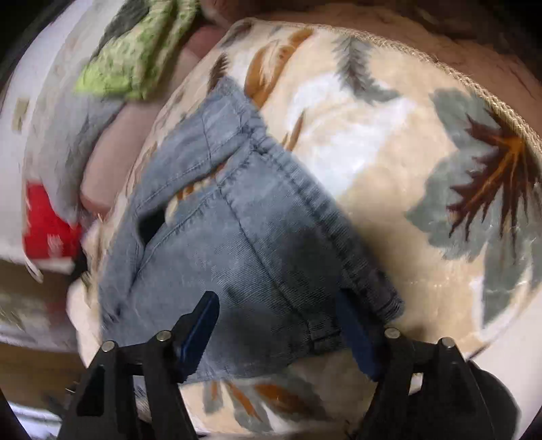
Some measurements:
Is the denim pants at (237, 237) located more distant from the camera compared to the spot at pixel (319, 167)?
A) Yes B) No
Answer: A) Yes
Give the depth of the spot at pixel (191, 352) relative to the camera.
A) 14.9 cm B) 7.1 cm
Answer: B) 7.1 cm
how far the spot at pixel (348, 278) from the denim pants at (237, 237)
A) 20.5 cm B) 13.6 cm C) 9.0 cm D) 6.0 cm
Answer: C) 9.0 cm
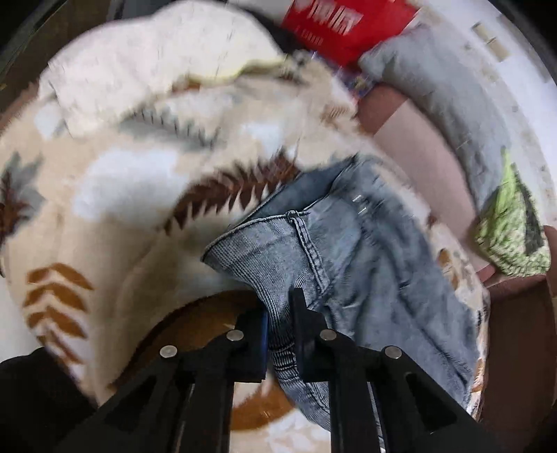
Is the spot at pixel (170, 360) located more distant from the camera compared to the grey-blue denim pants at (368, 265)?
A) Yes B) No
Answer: B) No
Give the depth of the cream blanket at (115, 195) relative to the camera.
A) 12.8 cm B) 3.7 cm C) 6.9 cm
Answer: A) 12.8 cm
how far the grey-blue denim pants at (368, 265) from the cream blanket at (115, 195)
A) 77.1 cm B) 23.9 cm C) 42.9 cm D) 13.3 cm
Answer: B) 23.9 cm
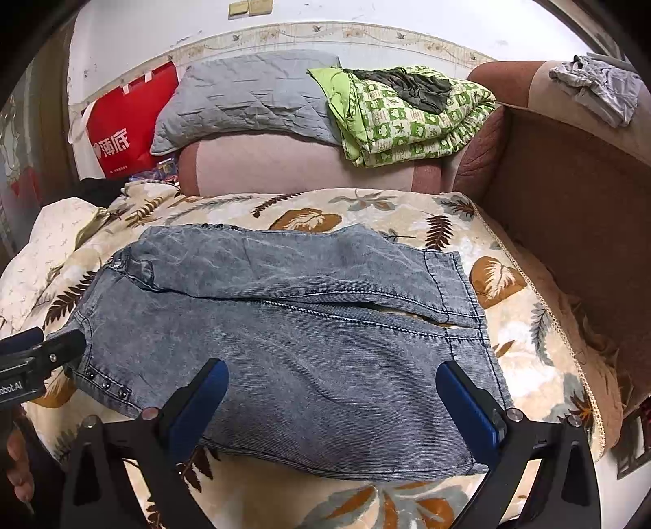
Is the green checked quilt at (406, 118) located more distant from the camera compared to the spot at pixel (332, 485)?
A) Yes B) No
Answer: A) Yes
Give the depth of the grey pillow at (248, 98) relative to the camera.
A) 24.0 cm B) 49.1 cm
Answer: B) 49.1 cm
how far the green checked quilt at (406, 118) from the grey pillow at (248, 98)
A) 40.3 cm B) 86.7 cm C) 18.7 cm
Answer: A) 40.3 cm
